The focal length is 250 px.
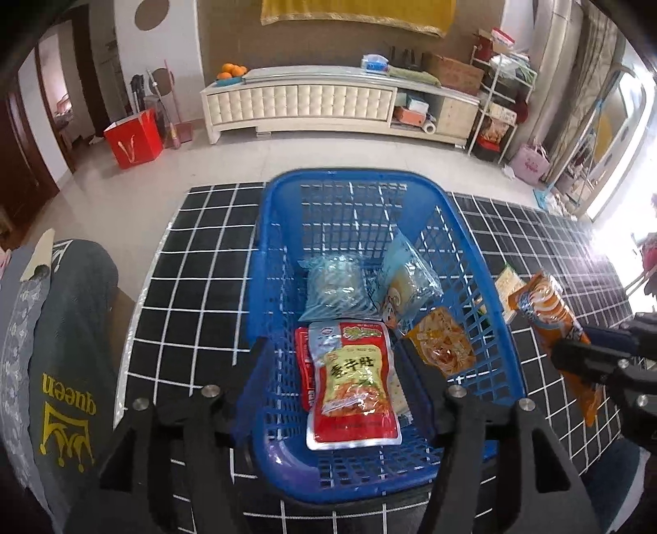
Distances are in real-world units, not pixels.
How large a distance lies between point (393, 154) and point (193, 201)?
3.885ft

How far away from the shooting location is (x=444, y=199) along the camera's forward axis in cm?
21.0

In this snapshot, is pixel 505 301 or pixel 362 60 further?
pixel 362 60

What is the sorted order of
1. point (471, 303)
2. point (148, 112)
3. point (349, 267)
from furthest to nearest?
point (148, 112)
point (349, 267)
point (471, 303)

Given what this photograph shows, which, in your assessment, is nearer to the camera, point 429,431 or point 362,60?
point 429,431

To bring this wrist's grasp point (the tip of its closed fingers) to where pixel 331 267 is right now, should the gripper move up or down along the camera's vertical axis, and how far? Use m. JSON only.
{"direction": "up", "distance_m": 0.044}

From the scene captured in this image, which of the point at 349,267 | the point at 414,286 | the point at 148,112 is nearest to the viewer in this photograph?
the point at 414,286

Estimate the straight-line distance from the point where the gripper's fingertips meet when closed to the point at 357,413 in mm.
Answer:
90

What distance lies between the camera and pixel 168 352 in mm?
233

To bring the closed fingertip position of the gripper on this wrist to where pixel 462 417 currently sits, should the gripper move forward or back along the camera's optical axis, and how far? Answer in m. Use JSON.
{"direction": "back", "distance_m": 0.071}

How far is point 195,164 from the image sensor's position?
1.15 meters

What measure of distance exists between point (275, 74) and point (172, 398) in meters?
1.43

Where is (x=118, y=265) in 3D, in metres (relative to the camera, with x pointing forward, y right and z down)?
(0.785, -0.914, -0.044)

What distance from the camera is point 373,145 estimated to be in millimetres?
1293

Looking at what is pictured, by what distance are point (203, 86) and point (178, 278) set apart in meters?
1.71

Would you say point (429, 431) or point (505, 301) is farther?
point (505, 301)

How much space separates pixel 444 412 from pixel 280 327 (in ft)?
0.49

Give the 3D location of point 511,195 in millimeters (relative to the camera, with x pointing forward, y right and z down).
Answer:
(1188, 1091, -487)

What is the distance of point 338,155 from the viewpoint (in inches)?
47.44

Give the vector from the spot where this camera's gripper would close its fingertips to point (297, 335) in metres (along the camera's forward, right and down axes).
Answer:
(0.115, -0.034, 0.026)

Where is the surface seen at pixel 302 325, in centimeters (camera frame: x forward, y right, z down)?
(25.9, -3.1, 5.3)

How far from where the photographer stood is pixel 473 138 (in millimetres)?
1288

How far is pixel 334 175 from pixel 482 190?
1.31 metres

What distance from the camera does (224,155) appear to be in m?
1.20

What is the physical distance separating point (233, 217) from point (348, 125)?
1.24 m

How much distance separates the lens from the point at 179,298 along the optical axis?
0.27 metres

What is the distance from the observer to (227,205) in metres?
0.36
